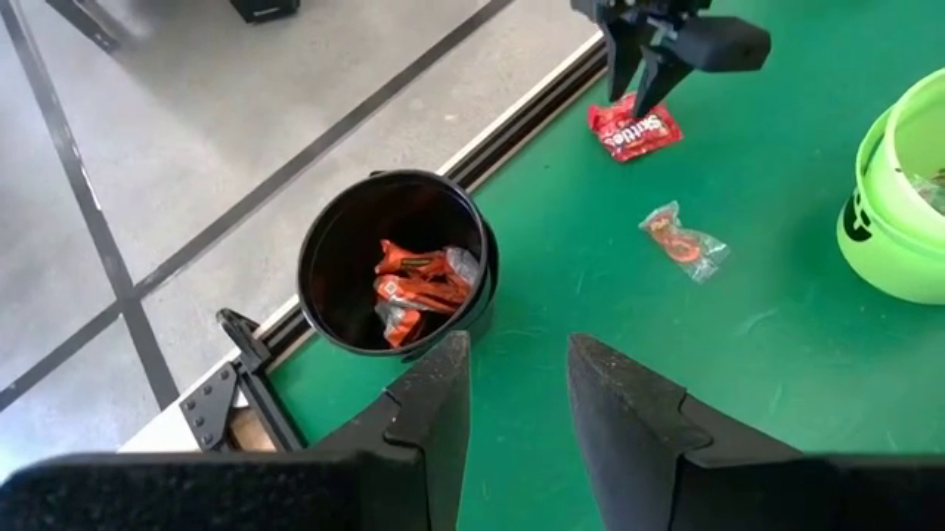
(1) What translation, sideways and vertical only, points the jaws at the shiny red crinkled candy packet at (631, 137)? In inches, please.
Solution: right: 5.5 in / up: 0.7 in
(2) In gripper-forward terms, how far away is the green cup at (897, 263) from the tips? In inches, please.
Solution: 8.5 in
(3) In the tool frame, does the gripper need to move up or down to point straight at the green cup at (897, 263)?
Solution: down
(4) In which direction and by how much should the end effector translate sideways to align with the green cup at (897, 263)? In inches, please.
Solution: right: 11.1 in
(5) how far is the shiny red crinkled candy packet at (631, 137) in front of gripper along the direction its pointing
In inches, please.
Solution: 15.1 in
